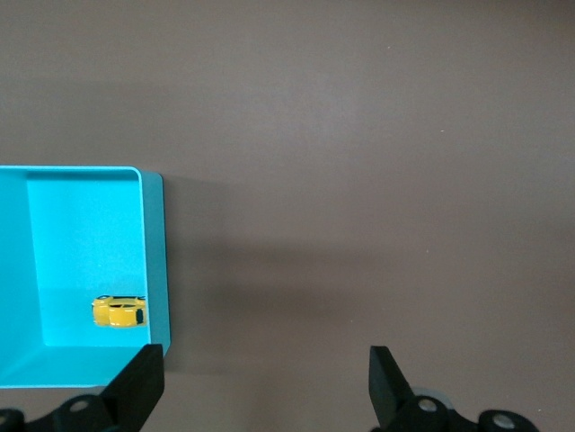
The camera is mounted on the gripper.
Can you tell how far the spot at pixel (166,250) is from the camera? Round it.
About 57 cm.

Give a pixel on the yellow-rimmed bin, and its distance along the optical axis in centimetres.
Not found.

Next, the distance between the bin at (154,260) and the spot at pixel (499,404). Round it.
About 65 cm.

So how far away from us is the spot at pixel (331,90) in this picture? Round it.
About 53 cm.

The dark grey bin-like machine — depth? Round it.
Not in frame.

